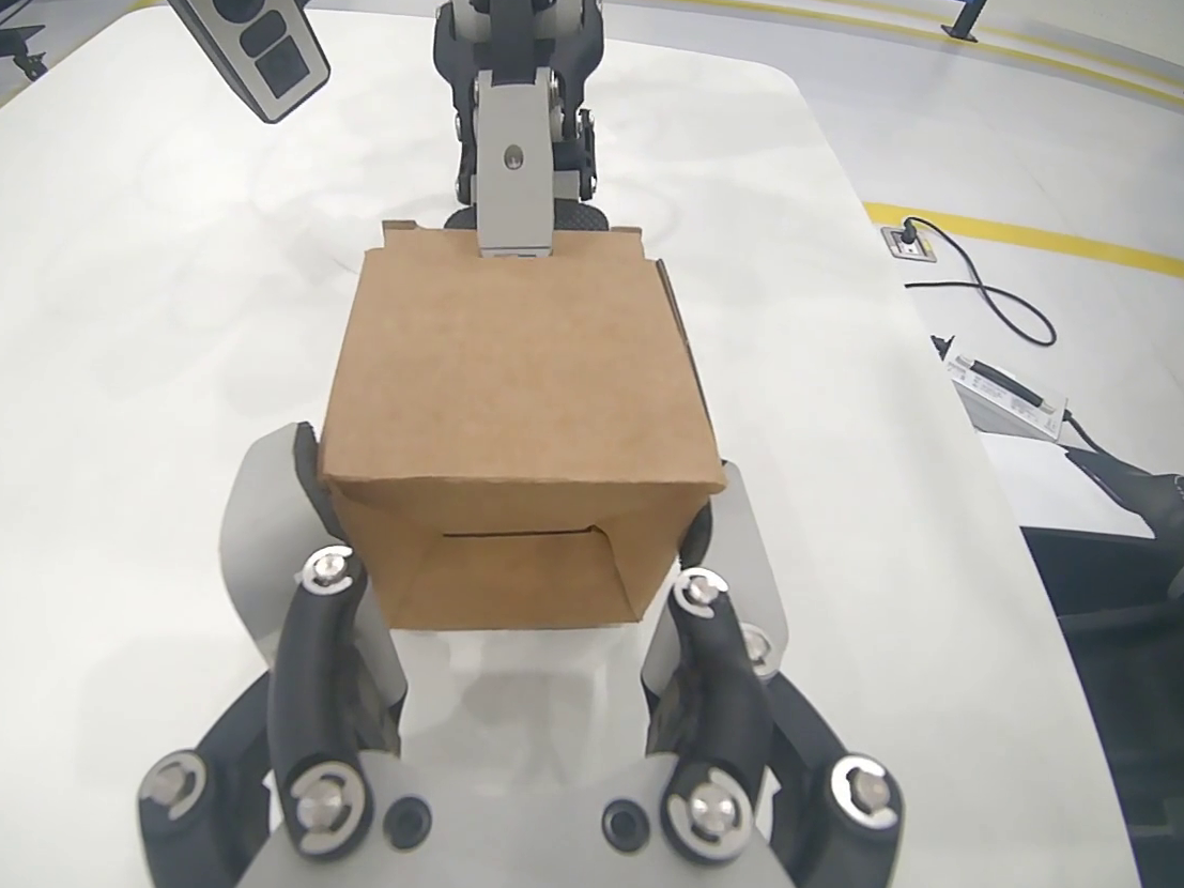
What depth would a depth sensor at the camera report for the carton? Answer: Approximately 11.5 cm.
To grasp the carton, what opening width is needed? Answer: Approximately 8.4 cm.
